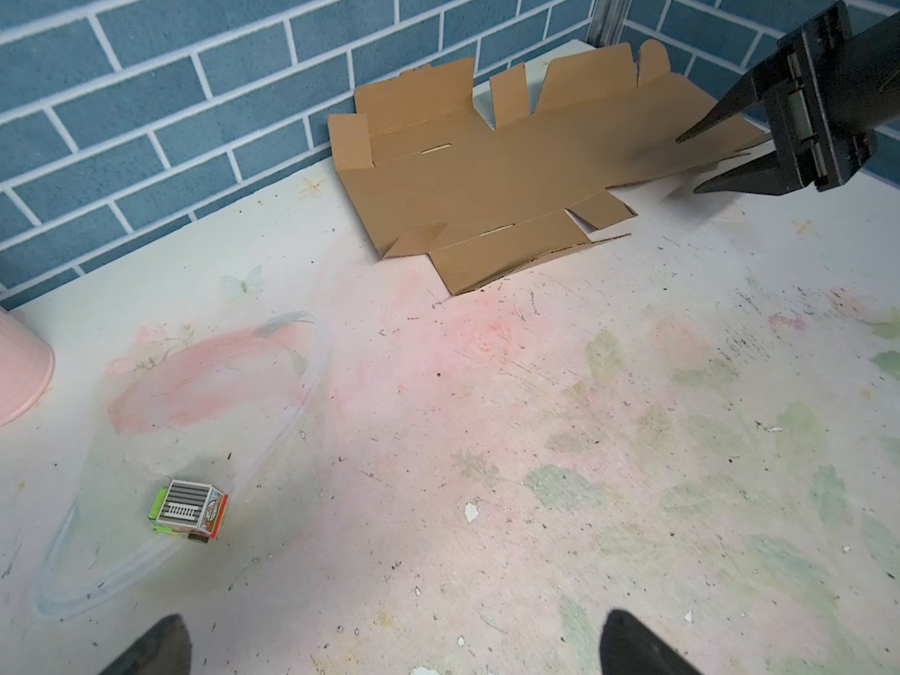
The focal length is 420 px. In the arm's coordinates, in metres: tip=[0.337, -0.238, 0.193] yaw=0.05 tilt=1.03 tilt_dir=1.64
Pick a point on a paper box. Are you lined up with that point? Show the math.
Paper box: pixel (463, 191)
Where the gripper would land, going straight down: (398, 659)
Offset right in the image ≈ 0.080 m
Offset up in the image ≈ 0.406 m
Image right, in the arm's axes = (cos(yaw), sin(yaw)) = (cos(0.05), sin(0.05)) = (0.999, 0.050)
Image up, in the arm's axes = (-sin(yaw), cos(yaw)) = (-0.050, 0.999)
Move = offset right × image right + offset up × image up = 0.080 × (0.999, 0.050) + 0.406 × (-0.050, 0.999) = (0.060, 0.410) m
New position = tip + move = (0.337, -0.238) + (0.060, 0.410) = (0.397, 0.172) m
Length of the move = √(0.060² + 0.410²) = 0.414 m
Lined up (within 0.02 m)? 0.414 ≥ 0.02, so no
